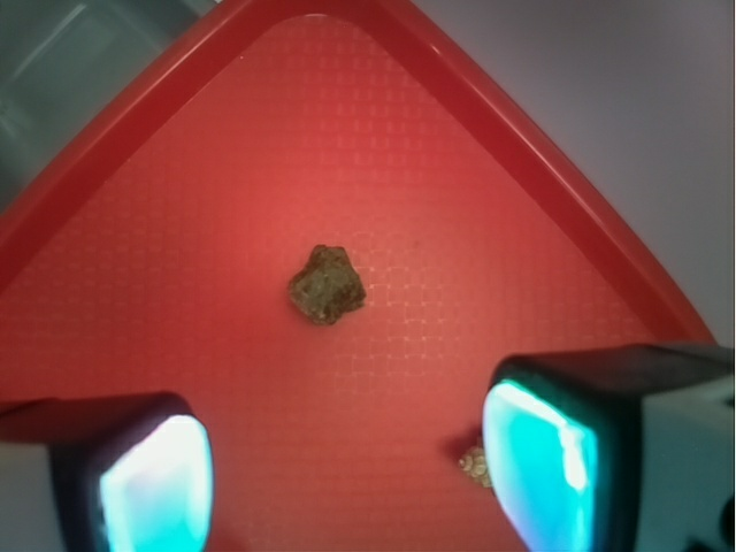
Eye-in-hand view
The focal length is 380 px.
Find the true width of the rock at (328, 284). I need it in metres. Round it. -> About 0.03 metres.
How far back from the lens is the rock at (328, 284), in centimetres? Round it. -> About 16 centimetres.
